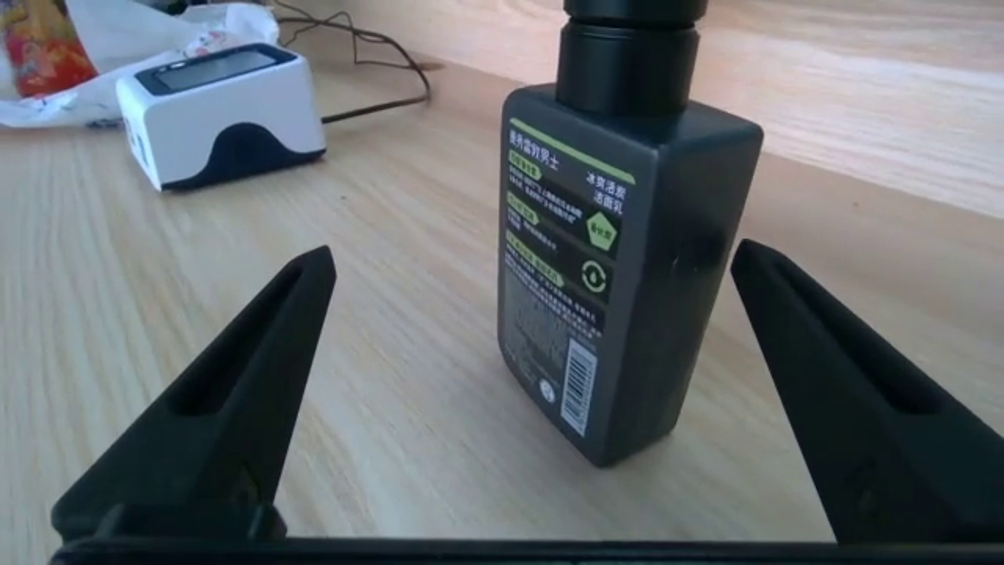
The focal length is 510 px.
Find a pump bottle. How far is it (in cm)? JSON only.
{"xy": [623, 269], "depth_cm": 11.7}
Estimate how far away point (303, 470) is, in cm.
15.6
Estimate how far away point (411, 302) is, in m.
0.23
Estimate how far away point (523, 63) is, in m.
0.58
